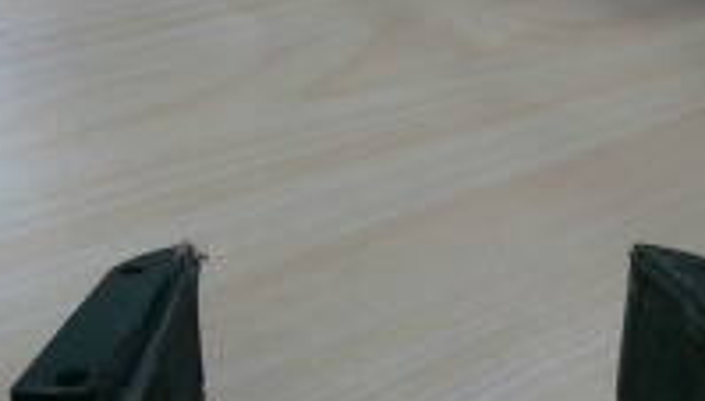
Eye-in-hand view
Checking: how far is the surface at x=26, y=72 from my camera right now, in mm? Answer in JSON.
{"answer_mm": 213}
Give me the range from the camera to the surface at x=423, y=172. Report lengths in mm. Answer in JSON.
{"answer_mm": 198}
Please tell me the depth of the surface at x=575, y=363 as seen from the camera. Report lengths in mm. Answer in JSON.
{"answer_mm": 156}
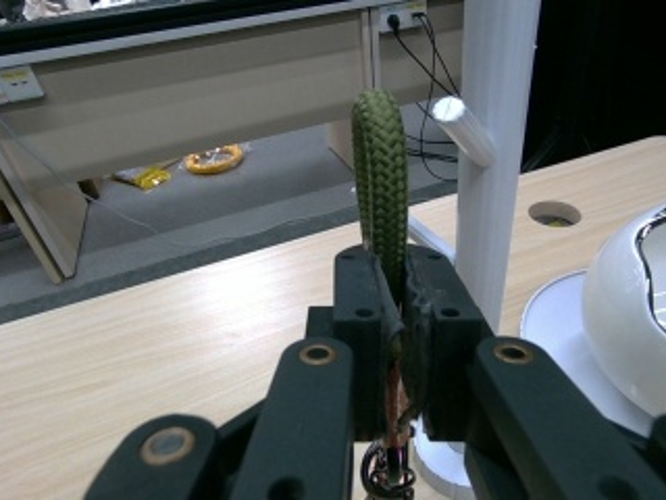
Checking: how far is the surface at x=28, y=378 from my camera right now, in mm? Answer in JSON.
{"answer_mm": 345}
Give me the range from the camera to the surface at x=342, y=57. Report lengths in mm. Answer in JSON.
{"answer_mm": 1561}
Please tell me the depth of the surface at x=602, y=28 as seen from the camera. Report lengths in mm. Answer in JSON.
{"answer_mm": 1131}
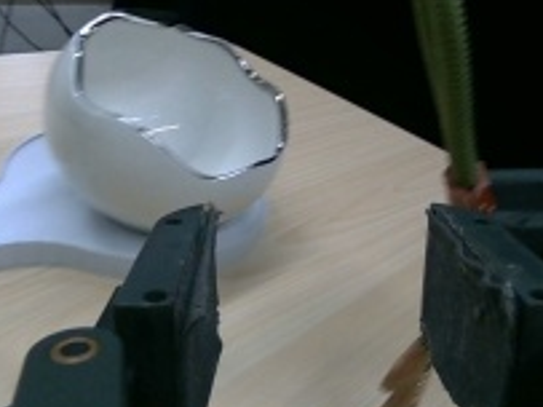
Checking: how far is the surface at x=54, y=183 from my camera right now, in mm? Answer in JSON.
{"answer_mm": 353}
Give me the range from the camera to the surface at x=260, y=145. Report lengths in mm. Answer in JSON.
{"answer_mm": 360}
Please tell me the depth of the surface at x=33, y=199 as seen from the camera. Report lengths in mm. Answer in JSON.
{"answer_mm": 334}
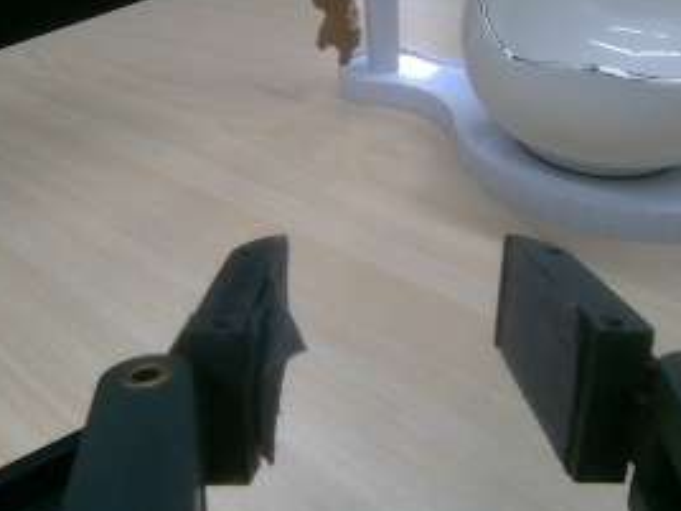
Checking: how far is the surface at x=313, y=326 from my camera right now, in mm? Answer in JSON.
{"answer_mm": 204}
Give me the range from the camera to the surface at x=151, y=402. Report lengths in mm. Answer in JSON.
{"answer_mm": 63}
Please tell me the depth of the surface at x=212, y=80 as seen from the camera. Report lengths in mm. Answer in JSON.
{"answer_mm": 385}
